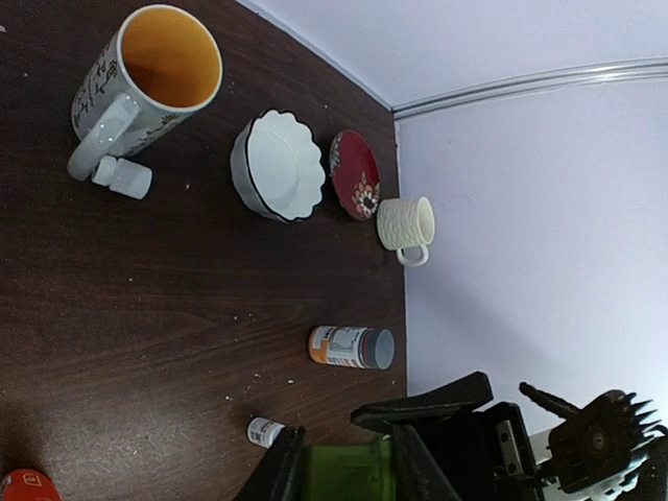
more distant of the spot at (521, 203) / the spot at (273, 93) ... The spot at (521, 203).
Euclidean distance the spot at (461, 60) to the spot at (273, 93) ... 40.8 cm.
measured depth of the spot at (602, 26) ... 42.9 cm.
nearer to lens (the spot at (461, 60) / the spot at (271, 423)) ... The spot at (271, 423).
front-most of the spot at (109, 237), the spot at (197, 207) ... The spot at (109, 237).
